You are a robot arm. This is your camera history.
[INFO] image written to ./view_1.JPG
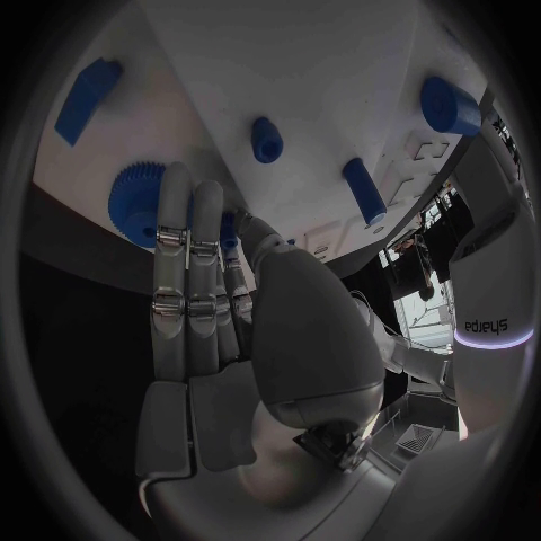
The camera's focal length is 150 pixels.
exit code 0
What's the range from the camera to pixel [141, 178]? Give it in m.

0.060

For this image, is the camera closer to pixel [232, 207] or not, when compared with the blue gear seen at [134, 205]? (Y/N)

N.

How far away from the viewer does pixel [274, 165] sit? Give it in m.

0.081

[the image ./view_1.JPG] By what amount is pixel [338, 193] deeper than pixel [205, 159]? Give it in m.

0.039

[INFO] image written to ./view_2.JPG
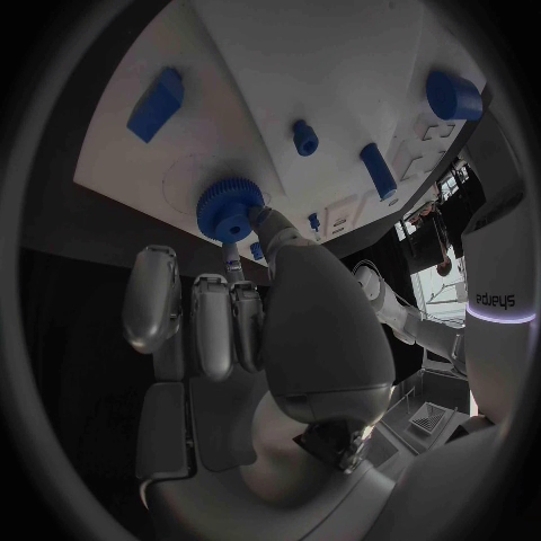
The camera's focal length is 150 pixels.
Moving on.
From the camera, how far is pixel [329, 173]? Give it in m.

0.121

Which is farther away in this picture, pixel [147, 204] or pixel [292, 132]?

pixel [147, 204]

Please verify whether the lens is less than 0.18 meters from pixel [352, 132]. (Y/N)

Y.

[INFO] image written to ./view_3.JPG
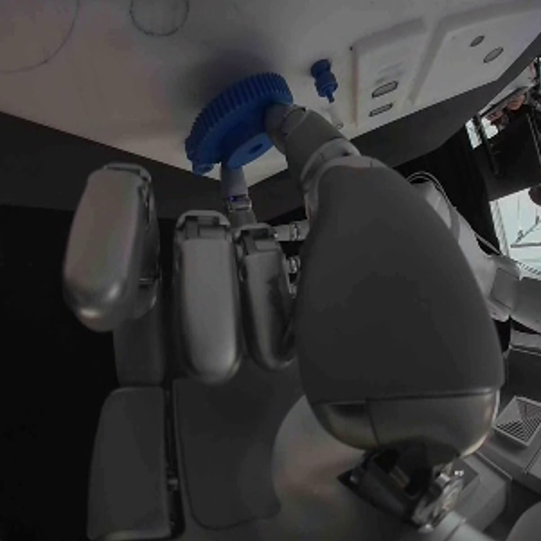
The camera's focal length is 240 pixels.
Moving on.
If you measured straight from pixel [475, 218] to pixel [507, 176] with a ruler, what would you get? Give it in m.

0.307

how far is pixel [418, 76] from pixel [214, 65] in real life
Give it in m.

0.174

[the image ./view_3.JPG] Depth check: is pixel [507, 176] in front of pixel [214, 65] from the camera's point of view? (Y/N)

N.

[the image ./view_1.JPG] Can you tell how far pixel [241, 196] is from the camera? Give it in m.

0.113

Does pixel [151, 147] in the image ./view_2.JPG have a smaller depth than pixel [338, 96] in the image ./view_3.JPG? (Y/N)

Y.

